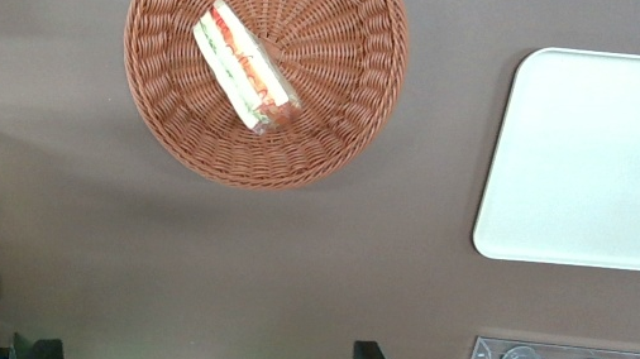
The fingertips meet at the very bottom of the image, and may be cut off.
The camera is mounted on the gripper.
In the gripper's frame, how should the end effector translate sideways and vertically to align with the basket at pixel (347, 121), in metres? 0.126 metres right / 0.064 metres up
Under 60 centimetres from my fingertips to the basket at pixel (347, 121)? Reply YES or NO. YES
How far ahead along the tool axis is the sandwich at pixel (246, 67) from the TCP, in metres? 0.331 metres
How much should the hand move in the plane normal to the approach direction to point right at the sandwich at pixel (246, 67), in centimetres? 1.1 centimetres right / 11.8 centimetres up
